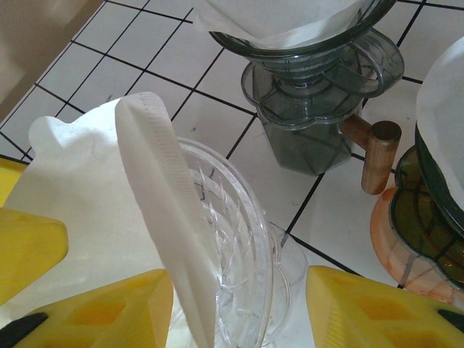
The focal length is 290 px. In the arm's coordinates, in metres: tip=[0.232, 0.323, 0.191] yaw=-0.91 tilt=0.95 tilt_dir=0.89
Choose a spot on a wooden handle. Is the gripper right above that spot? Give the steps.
Wooden handle: at (386, 132)
Where the gripper would land: (299, 301)
Offset right in the image ≈ 0.076 m
Offset up in the image ≈ 0.095 m
Image right, in the arm's axes = (cos(yaw), sin(yaw)) = (cos(-0.91), sin(-0.91)) = (0.614, -0.790)
Image up, in the arm's axes = (-sin(yaw), cos(yaw)) = (0.790, 0.614)
Move = offset right * image right + offset up * image up = 0.076 * (0.614, -0.790) + 0.095 * (0.790, 0.614) = (0.122, -0.002) m
Goal = tip + move = (0.232, 0.323) + (0.122, -0.002) = (0.354, 0.321) m
Length of the move = sqrt(0.122^2 + (-0.002)^2) = 0.122 m
Lined up (within 0.02 m)? 0.122 >= 0.02, so no
